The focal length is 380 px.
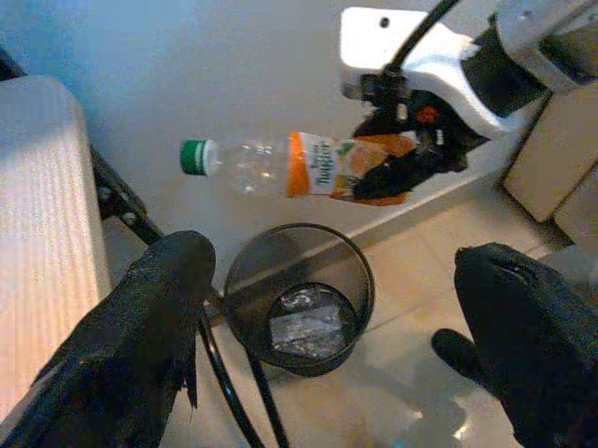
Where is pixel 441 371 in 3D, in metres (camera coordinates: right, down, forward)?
(0.282, 0.299, 0.768)

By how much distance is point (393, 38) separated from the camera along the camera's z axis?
0.629ft

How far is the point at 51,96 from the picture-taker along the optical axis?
267 millimetres

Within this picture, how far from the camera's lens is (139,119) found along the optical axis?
0.406m

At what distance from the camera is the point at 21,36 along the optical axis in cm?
29.9

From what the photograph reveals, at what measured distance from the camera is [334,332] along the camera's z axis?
76.0 centimetres

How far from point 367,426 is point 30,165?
0.724 meters

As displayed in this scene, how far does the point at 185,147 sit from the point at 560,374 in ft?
0.972

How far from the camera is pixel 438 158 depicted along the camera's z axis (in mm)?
231

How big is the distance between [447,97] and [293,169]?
126 millimetres

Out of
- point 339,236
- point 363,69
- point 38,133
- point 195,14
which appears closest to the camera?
point 363,69

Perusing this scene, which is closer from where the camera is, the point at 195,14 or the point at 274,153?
the point at 274,153

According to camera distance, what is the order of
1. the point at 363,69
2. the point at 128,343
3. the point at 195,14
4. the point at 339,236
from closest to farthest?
the point at 128,343
the point at 363,69
the point at 195,14
the point at 339,236

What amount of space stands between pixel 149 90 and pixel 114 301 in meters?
0.374

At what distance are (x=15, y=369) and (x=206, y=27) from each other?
0.319 metres

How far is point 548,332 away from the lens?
2.60 inches

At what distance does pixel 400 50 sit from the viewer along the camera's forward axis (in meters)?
0.183

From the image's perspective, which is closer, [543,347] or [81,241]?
[543,347]

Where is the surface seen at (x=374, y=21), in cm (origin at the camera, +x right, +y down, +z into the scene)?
(3.7, -10.4, 19.3)

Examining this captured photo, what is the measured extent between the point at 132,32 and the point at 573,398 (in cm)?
39.1

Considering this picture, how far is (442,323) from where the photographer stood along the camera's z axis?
0.797 meters

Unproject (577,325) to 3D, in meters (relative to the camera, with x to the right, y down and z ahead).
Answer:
(0.046, 0.017, 0.063)

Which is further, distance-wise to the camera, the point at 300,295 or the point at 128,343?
the point at 300,295
